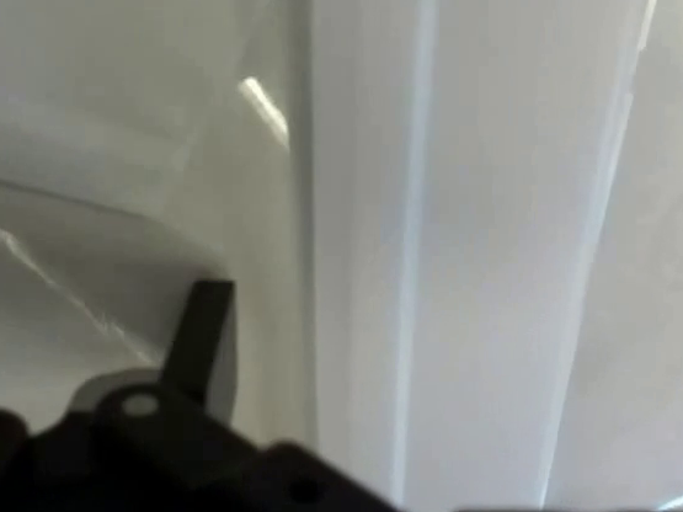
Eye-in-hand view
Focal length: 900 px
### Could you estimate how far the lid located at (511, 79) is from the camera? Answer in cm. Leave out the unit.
15.6

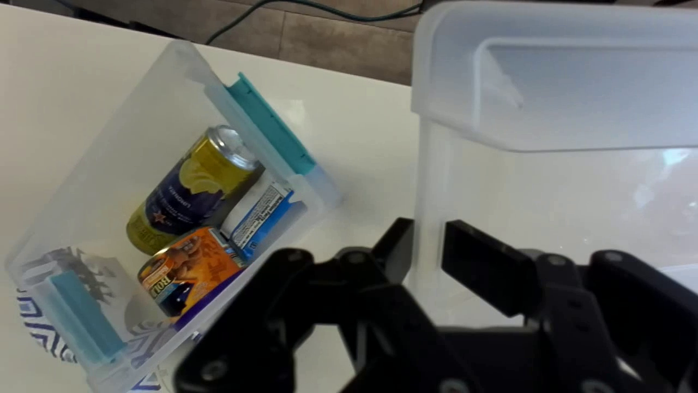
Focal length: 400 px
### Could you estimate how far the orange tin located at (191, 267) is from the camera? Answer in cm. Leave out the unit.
35.5

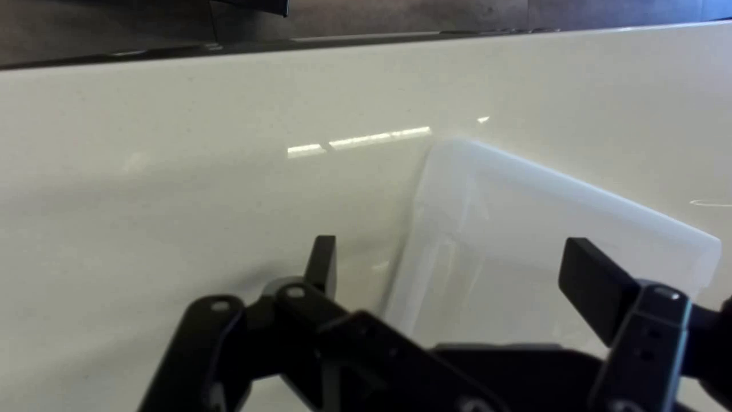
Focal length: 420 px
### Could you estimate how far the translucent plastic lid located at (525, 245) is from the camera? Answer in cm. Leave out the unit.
24.0

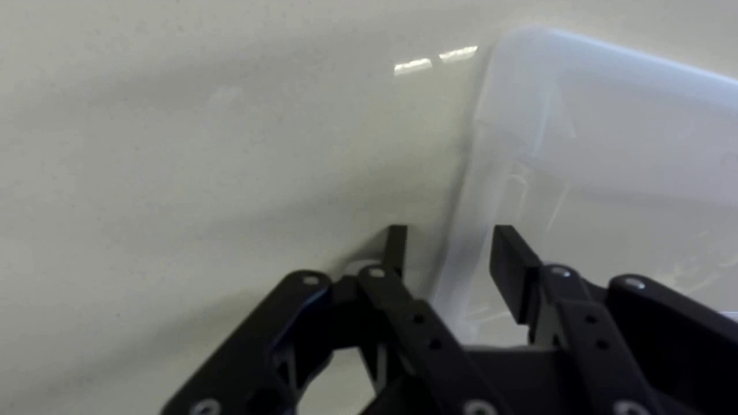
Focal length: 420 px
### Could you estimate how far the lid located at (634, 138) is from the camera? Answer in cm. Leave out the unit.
18.5

